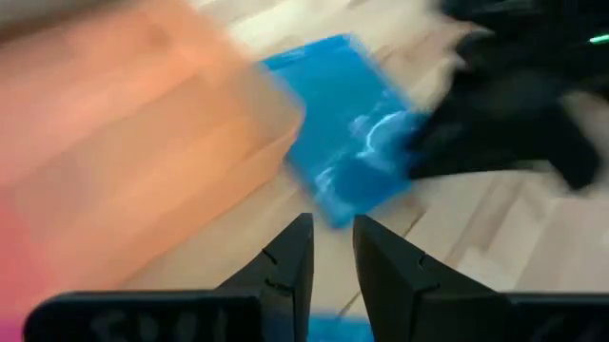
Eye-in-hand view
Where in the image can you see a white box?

The camera can't see the white box from here.

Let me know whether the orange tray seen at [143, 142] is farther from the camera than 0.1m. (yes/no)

yes

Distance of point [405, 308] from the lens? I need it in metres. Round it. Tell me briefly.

Depth: 0.06m.

